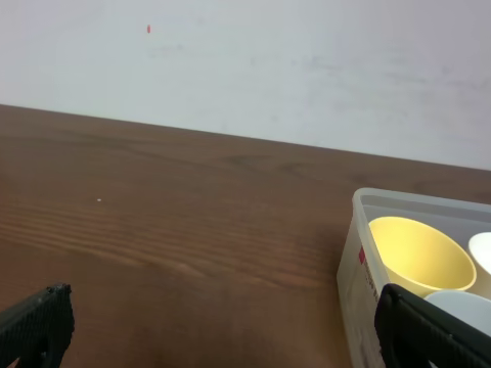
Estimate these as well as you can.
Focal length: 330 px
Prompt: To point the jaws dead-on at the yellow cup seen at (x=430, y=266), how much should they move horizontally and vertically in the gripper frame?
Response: Right: 162 millimetres, then down: 96 millimetres

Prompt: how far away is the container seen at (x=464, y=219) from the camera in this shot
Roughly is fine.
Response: 290 millimetres

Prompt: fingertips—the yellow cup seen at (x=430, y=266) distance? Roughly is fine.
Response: 229 millimetres

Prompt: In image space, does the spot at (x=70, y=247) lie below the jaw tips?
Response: No

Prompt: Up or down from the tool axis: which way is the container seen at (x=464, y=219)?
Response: Down

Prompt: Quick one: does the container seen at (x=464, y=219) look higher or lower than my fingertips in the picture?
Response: Higher

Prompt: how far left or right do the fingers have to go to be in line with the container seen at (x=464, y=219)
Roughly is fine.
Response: Right: 216 millimetres

